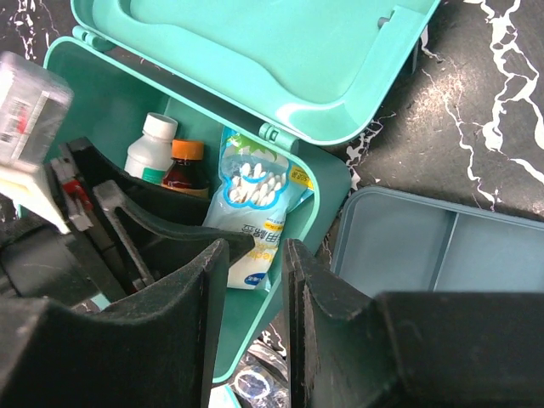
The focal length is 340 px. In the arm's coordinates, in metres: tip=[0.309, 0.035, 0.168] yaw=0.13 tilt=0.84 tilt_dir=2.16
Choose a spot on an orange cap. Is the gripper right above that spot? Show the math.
Orange cap: pixel (184, 149)
Where the gripper would land: (337, 203)
Offset right in the picture ≈ -0.129 m
Offset up in the picture ≈ 0.046 m
Picture right, in the arm's axes = (cos(yaw), sin(yaw)) = (cos(0.13), sin(0.13)) = (0.992, 0.130)
Picture up, in the arm's axes = (-sin(yaw), cos(yaw)) = (-0.130, 0.992)
Move = offset right × picture right + offset up × picture up = -0.129 × (0.992, 0.130) + 0.046 × (-0.130, 0.992) = (-0.134, 0.029) m
Goal = tip + move = (0.309, 0.035) + (-0.134, 0.029) = (0.175, 0.064) m
Length of the move = √((-0.134)² + 0.029²) = 0.137 m
Lined up (within 0.02 m)? 0.137 ≥ 0.02, so no
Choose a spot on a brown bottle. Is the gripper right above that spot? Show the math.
Brown bottle: pixel (184, 178)
Where the gripper would land: (337, 203)
Offset right in the picture ≈ -0.128 m
Offset up in the picture ≈ 0.020 m
Picture right, in the arm's axes = (cos(yaw), sin(yaw)) = (cos(0.13), sin(0.13)) = (0.992, 0.130)
Picture up, in the arm's axes = (-sin(yaw), cos(yaw)) = (-0.130, 0.992)
Move = offset right × picture right + offset up × picture up = -0.128 × (0.992, 0.130) + 0.020 × (-0.130, 0.992) = (-0.130, 0.003) m
Goal = tip + move = (0.309, 0.035) + (-0.130, 0.003) = (0.179, 0.038) m
Length of the move = √((-0.130)² + 0.003²) = 0.130 m
Lined up (within 0.02 m)? 0.130 ≥ 0.02, so no
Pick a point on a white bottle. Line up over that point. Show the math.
White bottle: pixel (148, 163)
Where the gripper would land: (337, 203)
Offset right in the picture ≈ -0.166 m
Offset up in the picture ≈ 0.033 m
Picture right, in the arm's axes = (cos(yaw), sin(yaw)) = (cos(0.13), sin(0.13)) = (0.992, 0.130)
Picture up, in the arm's axes = (-sin(yaw), cos(yaw)) = (-0.130, 0.992)
Move = offset right × picture right + offset up × picture up = -0.166 × (0.992, 0.130) + 0.033 × (-0.130, 0.992) = (-0.169, 0.011) m
Goal = tip + move = (0.309, 0.035) + (-0.169, 0.011) = (0.140, 0.046) m
Length of the move = √((-0.169)² + 0.011²) = 0.169 m
Lined up before the move (within 0.02 m)? 0.169 ≥ 0.02, so no
